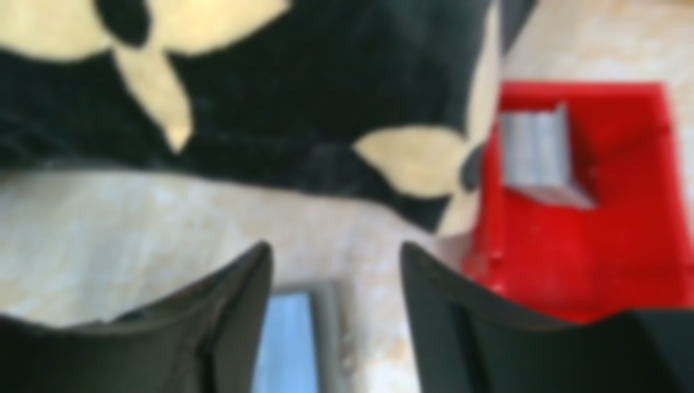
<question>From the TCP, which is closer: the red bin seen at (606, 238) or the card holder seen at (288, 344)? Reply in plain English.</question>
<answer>From the fingertips, the nearer of the red bin seen at (606, 238) and the card holder seen at (288, 344) is the card holder.</answer>
